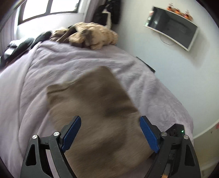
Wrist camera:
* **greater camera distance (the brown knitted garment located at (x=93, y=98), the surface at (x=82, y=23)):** The surface at (x=82, y=23).
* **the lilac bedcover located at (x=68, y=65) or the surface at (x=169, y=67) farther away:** The surface at (x=169, y=67).
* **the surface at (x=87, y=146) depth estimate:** 142 millimeters.
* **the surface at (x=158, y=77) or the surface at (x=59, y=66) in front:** The surface at (x=59, y=66).
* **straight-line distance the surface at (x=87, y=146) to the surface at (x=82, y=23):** 776 millimeters.
